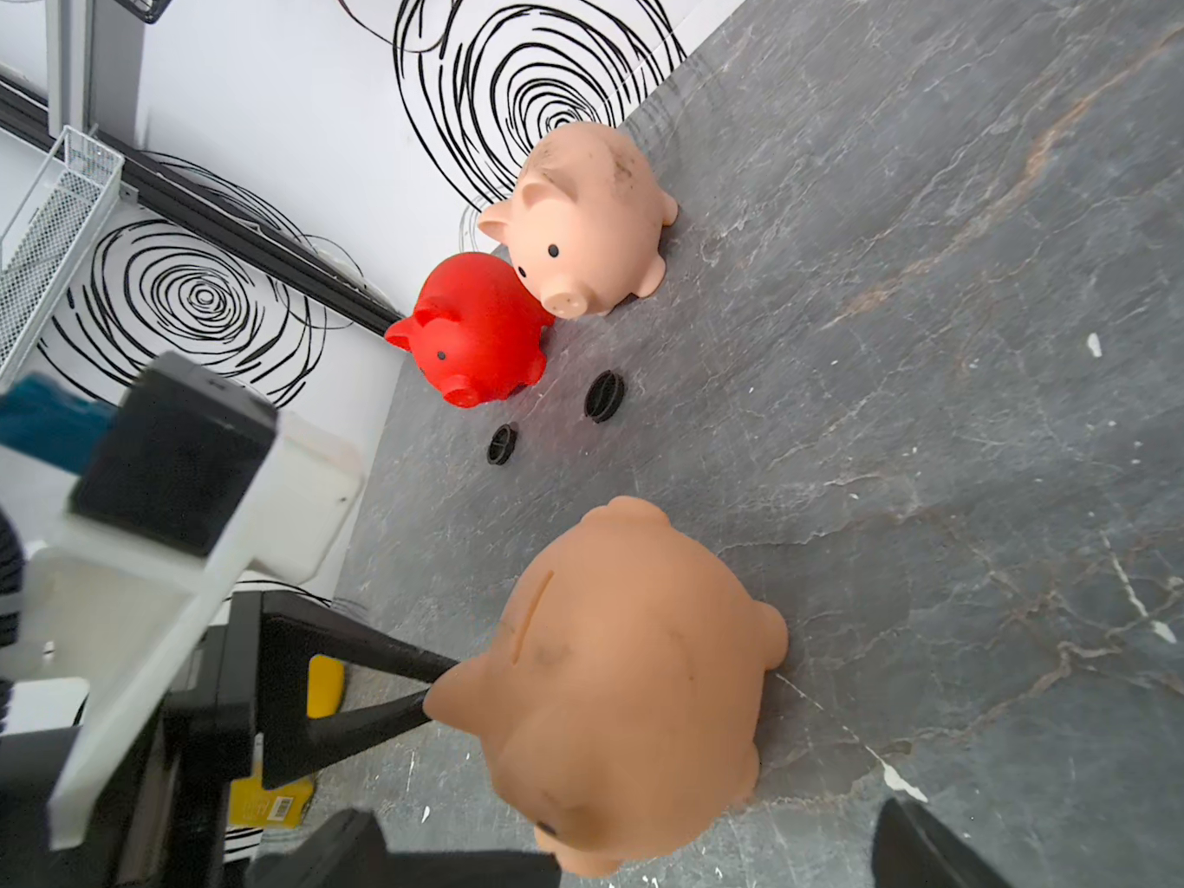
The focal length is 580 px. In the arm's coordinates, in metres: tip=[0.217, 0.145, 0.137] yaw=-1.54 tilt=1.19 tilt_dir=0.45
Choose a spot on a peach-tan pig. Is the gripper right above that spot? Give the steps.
Peach-tan pig: at (624, 688)
Spot straight below the gripper: (968, 863)
Gap right in the picture ≈ -0.057 m
Gap up in the picture ≈ 0.043 m
Picture right, in the arm's axes = (cos(yaw), sin(yaw)) = (cos(-1.54), sin(-1.54)) = (0.031, -1.000)
Picture up, in the arm's axes = (-sin(yaw), cos(yaw)) = (1.000, 0.031)
Move = gap right × picture right + gap up × picture up = -0.057 × (0.031, -1.000) + 0.043 × (1.000, 0.031) = (0.041, 0.058) m
Target = tip + move = (0.217, 0.145) + (0.041, 0.058) = (0.258, 0.203) m
Distance to move = √(0.041² + 0.058²) = 0.071 m
Lined up (within 0.02 m)? 0.071 ≥ 0.02, so no
